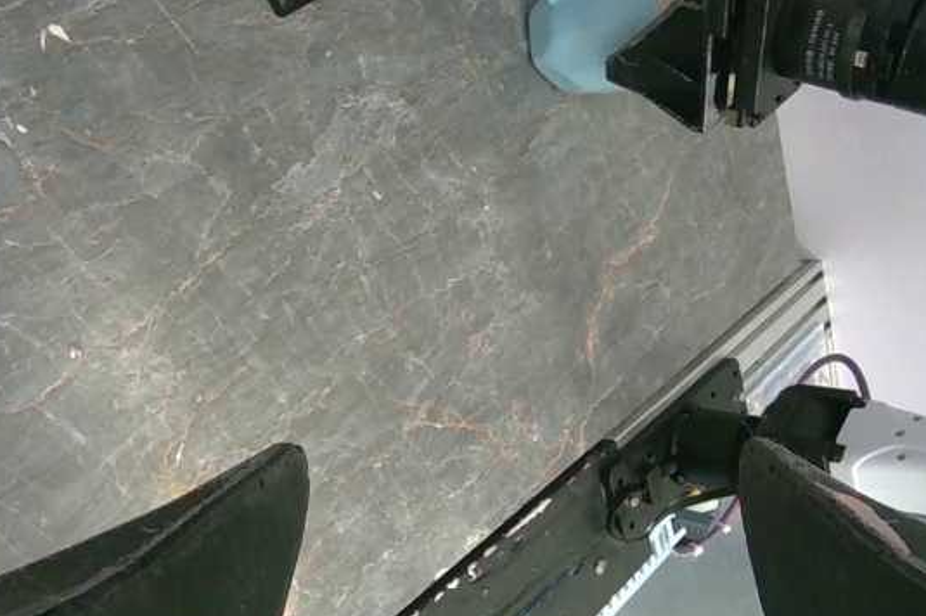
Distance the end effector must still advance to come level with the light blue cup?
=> 13.5 inches
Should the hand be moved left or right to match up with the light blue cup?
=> right
